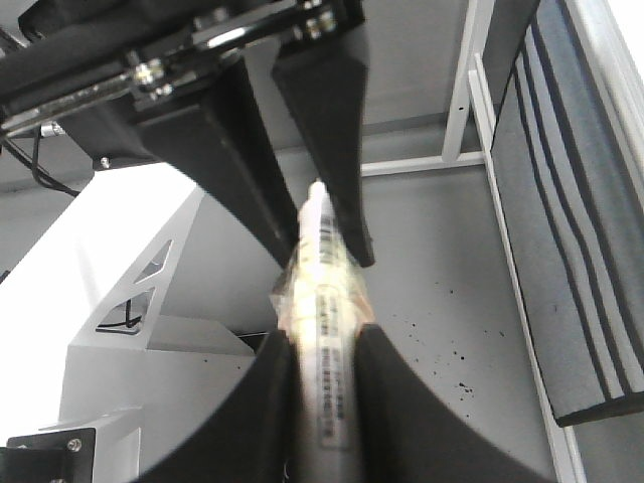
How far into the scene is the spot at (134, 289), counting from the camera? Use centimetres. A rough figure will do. 49 centimetres
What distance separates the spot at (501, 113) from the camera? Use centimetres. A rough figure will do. 66 centimetres
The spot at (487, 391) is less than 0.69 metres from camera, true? no
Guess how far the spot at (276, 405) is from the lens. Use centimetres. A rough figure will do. 8 centimetres
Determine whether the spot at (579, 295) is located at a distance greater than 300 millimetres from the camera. yes
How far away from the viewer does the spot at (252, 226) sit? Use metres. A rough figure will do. 0.14 metres
